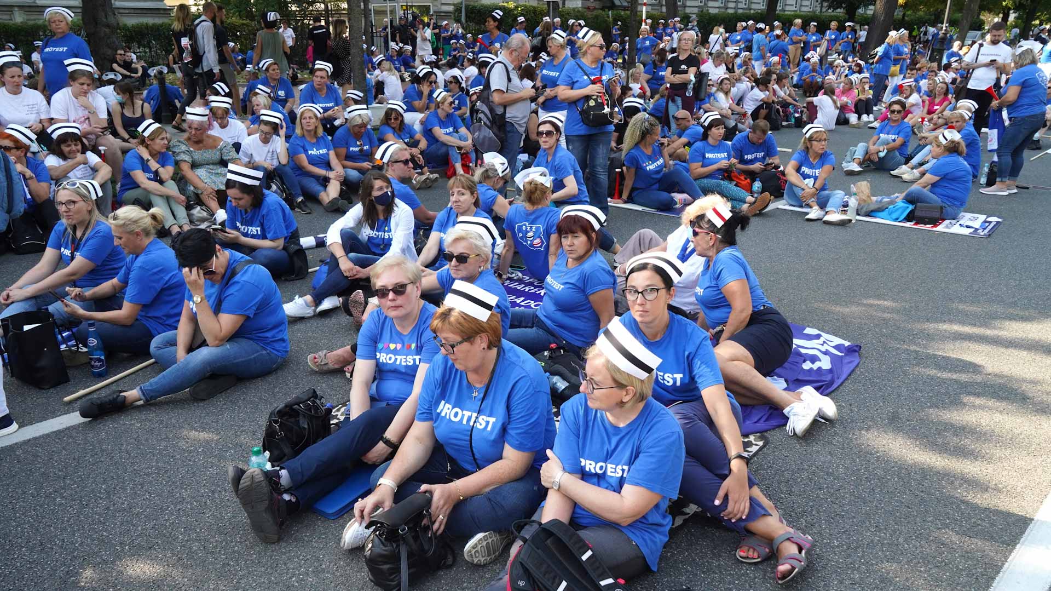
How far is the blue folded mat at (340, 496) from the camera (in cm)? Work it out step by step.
Edges: (318, 514), (376, 467)
Physical span ≈ 39.5 cm
Apparent span = √((376 - 318)² + (514 - 467)²) = 75 px
Focal length ≈ 740 px
Distance = focal length × physical span / apparent span = 740 × 39.5 / 75 = 389.7 cm
